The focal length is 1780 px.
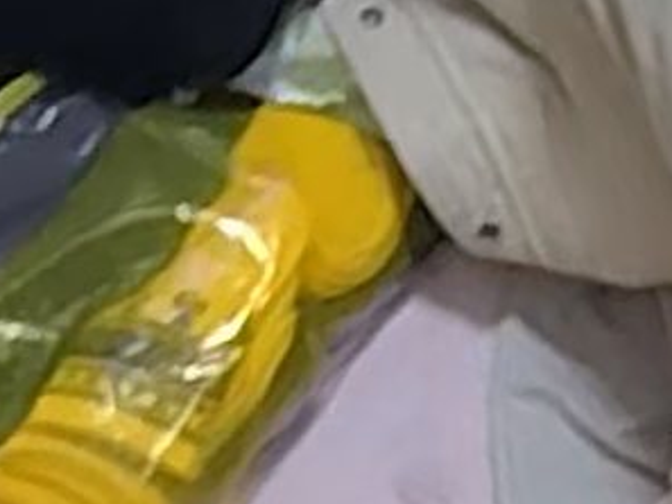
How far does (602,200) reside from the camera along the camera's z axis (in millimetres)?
759

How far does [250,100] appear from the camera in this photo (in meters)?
0.818

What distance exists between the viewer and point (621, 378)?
0.800m

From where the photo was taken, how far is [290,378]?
0.775 meters

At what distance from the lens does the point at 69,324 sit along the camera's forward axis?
2.539 ft

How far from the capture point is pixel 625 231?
755 mm

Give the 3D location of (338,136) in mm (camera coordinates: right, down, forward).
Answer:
(1, -52, 819)

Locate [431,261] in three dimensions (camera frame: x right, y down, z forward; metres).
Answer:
(0.044, 0.004, 0.826)

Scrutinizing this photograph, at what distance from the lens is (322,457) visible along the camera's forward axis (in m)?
0.794

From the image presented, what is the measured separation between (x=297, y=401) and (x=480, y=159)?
132 mm

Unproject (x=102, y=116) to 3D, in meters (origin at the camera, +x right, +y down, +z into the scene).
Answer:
(-0.103, -0.060, 0.815)

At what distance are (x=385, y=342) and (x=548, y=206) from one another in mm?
104

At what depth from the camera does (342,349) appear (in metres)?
0.805

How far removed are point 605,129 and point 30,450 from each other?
275 millimetres

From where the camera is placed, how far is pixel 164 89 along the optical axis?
812 millimetres
